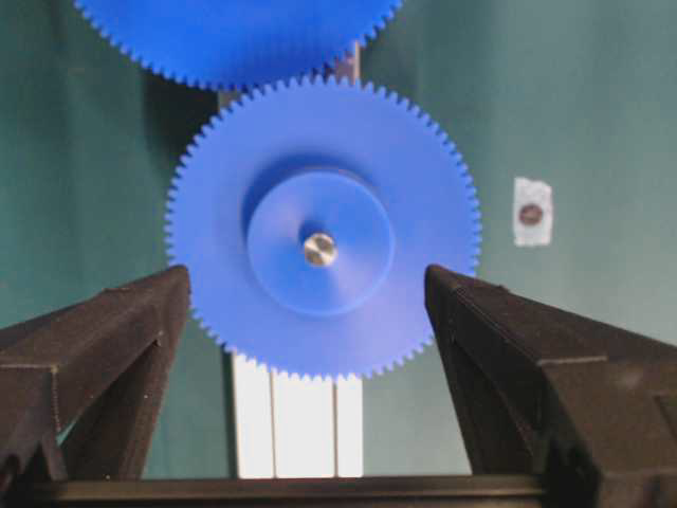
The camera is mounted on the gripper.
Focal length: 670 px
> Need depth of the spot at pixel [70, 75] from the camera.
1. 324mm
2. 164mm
1.
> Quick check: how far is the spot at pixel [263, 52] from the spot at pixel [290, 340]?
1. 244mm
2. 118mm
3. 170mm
2.
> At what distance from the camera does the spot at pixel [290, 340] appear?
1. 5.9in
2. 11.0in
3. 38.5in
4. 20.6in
2.
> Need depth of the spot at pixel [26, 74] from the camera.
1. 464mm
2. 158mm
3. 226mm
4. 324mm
4.
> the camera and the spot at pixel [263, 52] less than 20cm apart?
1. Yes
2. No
2.
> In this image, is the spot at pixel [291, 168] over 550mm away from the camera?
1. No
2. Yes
1.
